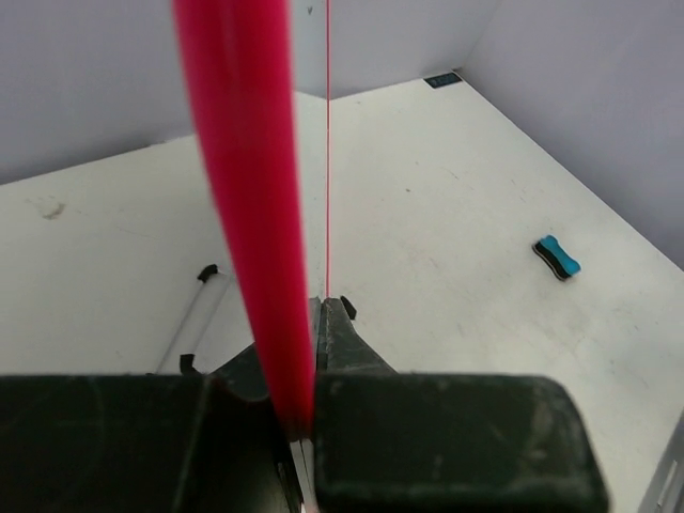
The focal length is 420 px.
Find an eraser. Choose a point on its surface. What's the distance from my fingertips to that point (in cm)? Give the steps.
Where the fingertips would meet: at (318, 307), depth ≈ 14.9 cm
Eraser: at (556, 258), depth ≈ 64.5 cm
Forward = object depth - fingertip depth = 64.5 - 14.9 = 49.6 cm
Right of the fingertips ≈ 34.9 cm
Down from the fingertips ≈ -2.1 cm
Distance = √(forward² + right² + down²) = √(49.6² + 34.9² + (-2.1)²) = 60.7 cm
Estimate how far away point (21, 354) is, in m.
0.374
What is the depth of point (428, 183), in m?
0.683
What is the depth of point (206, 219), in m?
0.514
